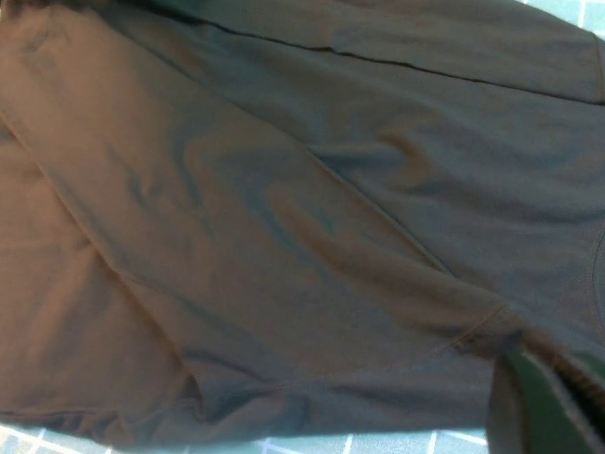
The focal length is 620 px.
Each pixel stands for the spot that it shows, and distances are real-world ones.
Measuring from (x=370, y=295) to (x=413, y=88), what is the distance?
0.193 meters

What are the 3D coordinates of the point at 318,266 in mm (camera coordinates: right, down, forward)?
(12, 28, 442)

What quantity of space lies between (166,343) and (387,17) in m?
0.351

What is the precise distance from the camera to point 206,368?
410 mm

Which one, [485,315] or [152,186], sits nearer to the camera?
[485,315]

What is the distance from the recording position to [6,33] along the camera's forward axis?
0.614 metres

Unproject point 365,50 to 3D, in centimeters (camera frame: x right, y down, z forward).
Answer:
(5.5, -15.5, 54.5)

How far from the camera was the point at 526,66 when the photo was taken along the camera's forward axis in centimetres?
51.7

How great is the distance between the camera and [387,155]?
0.483 m

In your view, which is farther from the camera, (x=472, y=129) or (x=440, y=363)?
(x=472, y=129)

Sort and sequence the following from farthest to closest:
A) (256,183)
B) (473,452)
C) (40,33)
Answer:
(40,33)
(256,183)
(473,452)

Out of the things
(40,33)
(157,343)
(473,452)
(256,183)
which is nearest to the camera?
(473,452)

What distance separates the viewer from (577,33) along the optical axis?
0.526 metres

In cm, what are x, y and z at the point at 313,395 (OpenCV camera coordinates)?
(0.7, 10.8, 39.4)

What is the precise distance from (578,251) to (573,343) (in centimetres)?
6.9

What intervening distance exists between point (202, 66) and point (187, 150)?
0.311 ft

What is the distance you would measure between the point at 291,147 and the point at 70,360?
22.6 centimetres

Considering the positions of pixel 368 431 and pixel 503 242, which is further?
pixel 503 242

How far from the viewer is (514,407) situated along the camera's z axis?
89 millimetres

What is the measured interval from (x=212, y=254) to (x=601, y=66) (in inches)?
13.71

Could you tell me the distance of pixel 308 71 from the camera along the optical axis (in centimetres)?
53.7

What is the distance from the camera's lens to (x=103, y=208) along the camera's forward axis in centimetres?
48.9

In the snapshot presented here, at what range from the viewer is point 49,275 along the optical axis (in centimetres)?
46.6
